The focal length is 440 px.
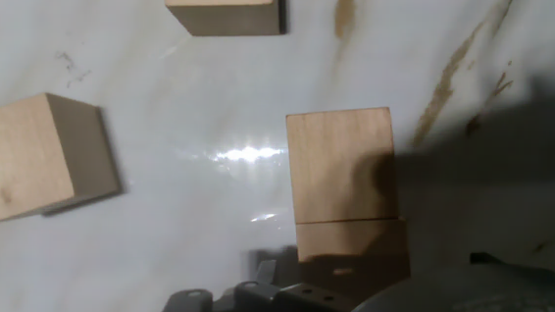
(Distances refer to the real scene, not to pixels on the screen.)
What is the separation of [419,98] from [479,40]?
0.05 metres

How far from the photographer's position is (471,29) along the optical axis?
246 millimetres

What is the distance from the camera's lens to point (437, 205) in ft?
0.80

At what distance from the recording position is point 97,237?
0.26m

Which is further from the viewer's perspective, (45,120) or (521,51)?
(521,51)

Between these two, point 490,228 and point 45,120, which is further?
point 490,228

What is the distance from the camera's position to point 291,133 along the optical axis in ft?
0.66

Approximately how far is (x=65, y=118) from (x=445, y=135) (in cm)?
19.8

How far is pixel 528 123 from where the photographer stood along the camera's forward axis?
0.24m

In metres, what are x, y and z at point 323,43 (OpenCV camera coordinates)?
(0.026, -0.064, 0.251)

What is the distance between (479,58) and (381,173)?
0.10 meters

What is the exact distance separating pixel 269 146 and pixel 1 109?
5.10 inches

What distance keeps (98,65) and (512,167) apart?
0.24m

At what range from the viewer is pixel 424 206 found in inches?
9.62

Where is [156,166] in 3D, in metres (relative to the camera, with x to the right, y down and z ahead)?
(-0.069, 0.006, 0.255)

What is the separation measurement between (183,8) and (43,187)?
0.10 meters

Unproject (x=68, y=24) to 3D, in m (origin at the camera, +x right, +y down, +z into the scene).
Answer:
(-0.119, -0.075, 0.260)

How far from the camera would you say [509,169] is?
0.794ft

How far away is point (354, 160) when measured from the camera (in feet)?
0.65

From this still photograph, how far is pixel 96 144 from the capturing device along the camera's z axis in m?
0.24
